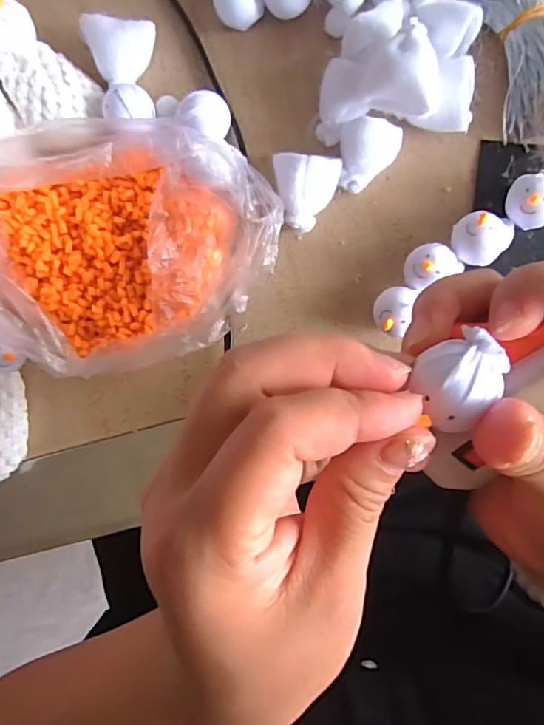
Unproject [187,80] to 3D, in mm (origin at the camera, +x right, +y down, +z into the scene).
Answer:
(-46, -153, 263)

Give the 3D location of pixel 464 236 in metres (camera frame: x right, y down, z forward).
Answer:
(0.093, -0.061, 0.233)

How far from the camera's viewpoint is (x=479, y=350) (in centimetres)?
13.9

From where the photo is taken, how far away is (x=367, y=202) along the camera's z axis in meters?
0.258

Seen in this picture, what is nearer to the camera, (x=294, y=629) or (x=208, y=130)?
(x=294, y=629)

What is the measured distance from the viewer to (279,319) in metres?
0.263

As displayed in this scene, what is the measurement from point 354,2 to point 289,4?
32 millimetres

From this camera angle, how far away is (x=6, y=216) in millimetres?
248

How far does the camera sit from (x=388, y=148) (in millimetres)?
241

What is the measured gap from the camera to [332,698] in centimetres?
18.7

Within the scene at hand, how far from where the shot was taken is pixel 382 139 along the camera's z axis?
23.5 cm

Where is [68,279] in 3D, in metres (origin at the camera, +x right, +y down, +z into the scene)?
(-0.103, -0.043, 0.257)

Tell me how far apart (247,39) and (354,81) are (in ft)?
0.232

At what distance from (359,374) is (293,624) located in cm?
6.5

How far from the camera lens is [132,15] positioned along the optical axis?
26.4 cm

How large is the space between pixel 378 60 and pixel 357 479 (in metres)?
0.191

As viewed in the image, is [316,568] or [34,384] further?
[34,384]

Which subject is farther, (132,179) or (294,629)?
(132,179)

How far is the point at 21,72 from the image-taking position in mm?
245

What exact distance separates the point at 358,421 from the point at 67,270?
0.192 m

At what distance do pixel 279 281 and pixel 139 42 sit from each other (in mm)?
143
